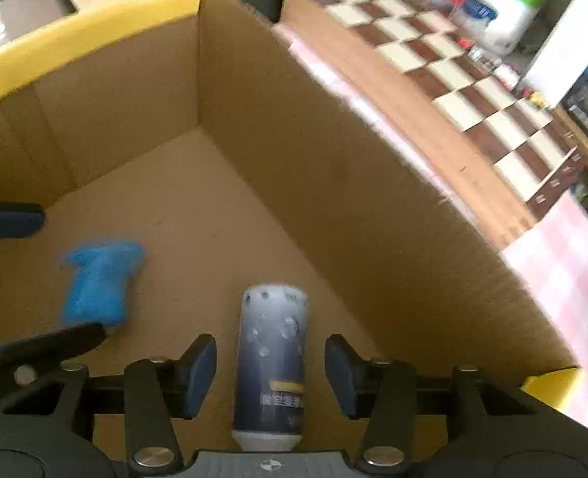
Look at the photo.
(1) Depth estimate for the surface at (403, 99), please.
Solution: approx. 10.6 in
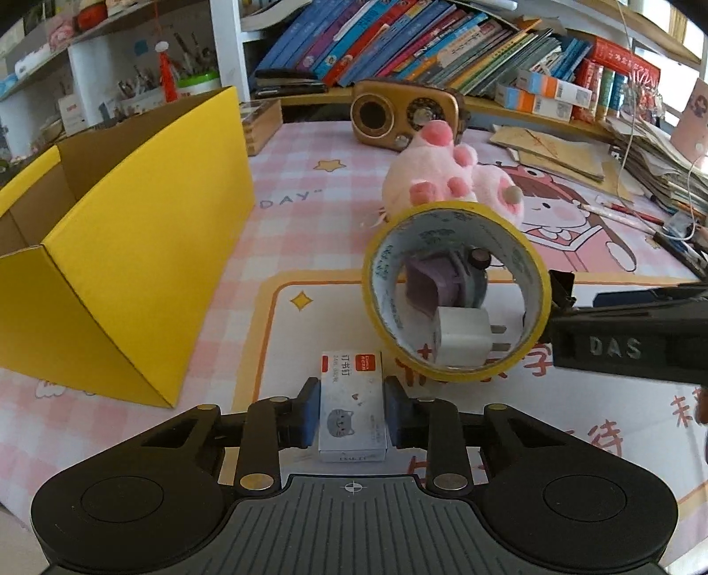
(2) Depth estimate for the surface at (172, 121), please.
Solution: approx. 8.9 in
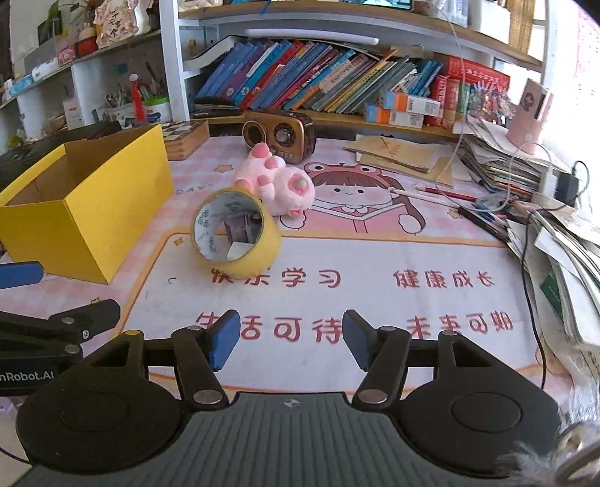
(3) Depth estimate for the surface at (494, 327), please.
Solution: approx. 9.1 in
